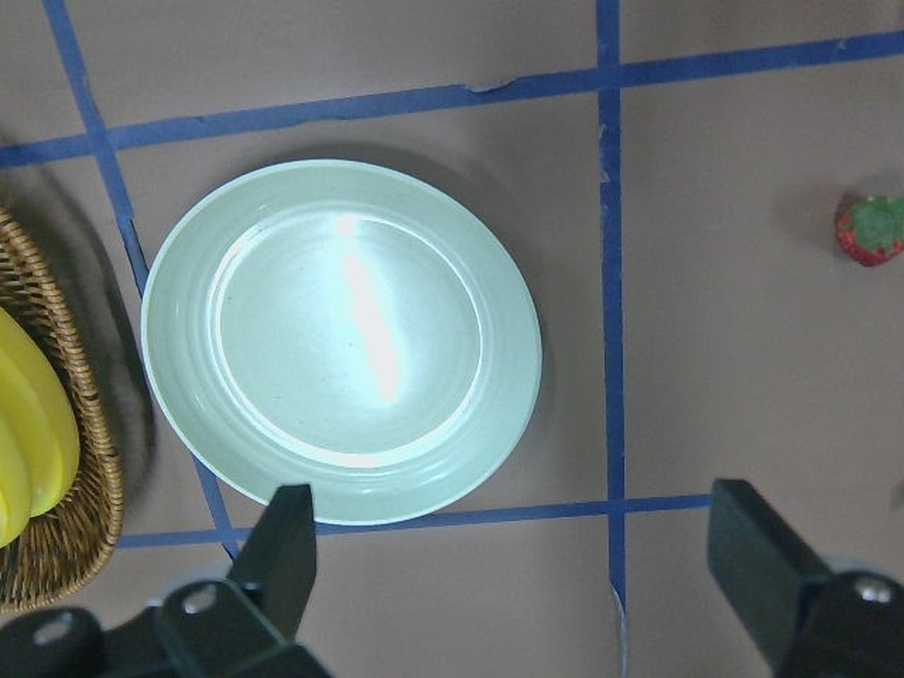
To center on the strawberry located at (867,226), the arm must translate right.
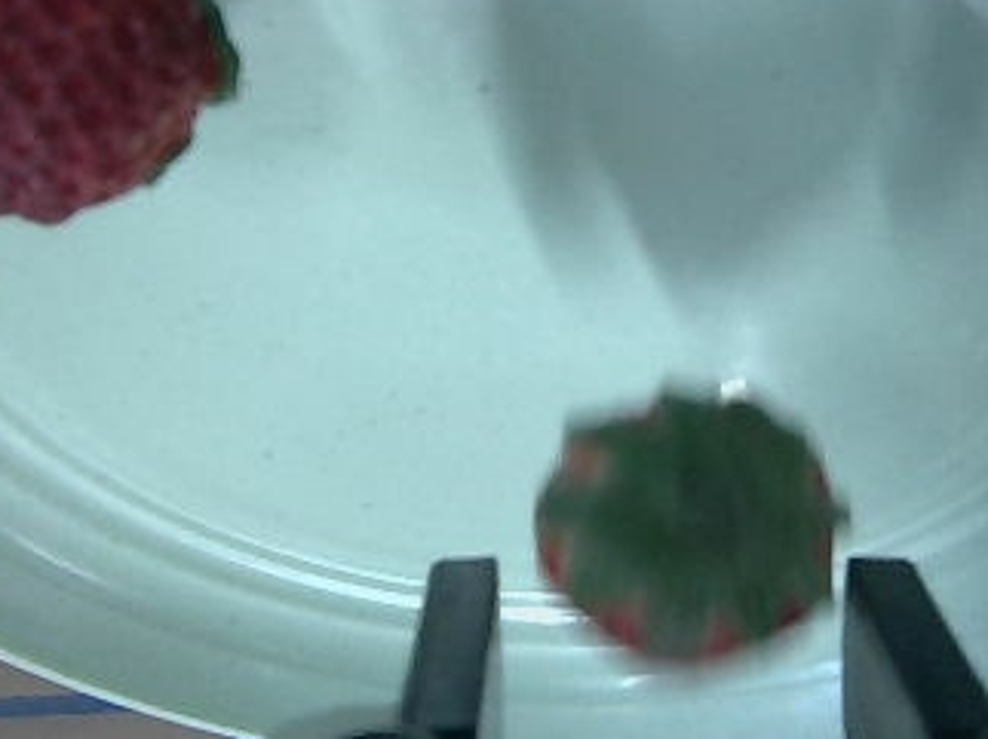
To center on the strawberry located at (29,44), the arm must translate left.
